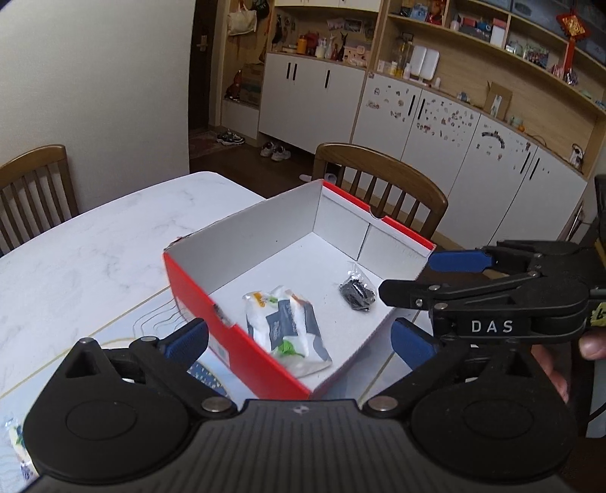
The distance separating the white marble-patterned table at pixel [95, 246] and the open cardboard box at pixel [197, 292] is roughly 12.3 inches.
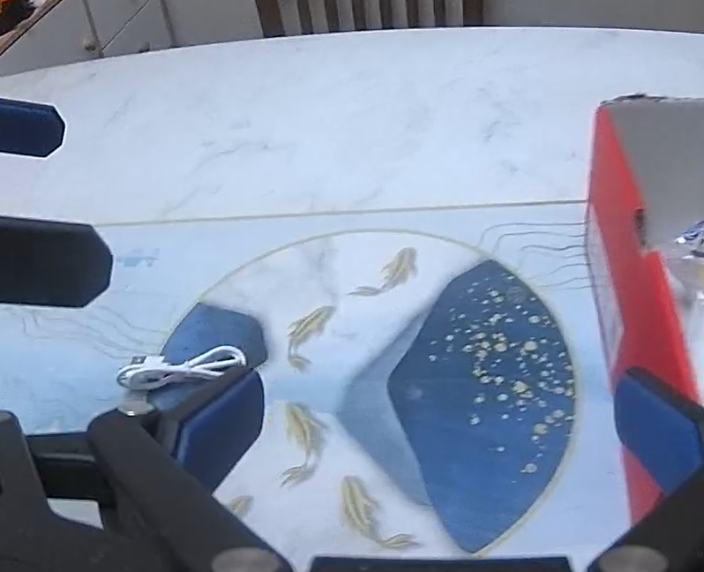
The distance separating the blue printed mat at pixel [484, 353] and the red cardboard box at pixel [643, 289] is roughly 4.8 inches.
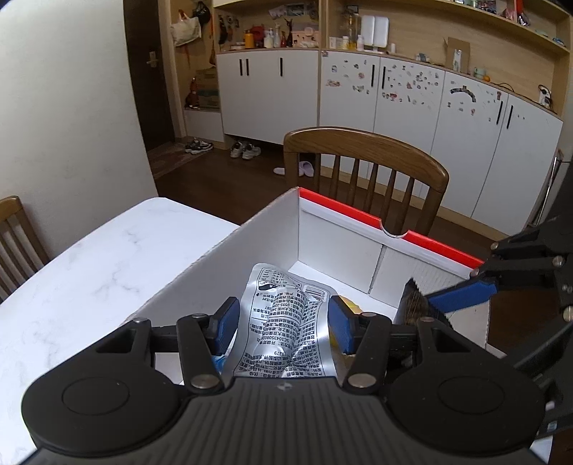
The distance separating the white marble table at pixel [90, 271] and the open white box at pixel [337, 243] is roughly 14.2 inches.
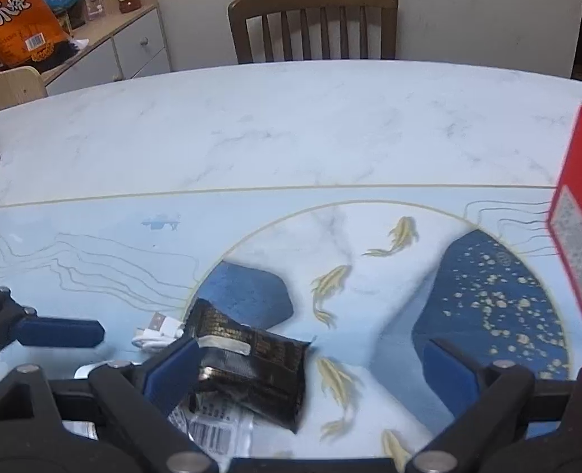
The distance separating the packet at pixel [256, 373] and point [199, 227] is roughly 6.5 inches.
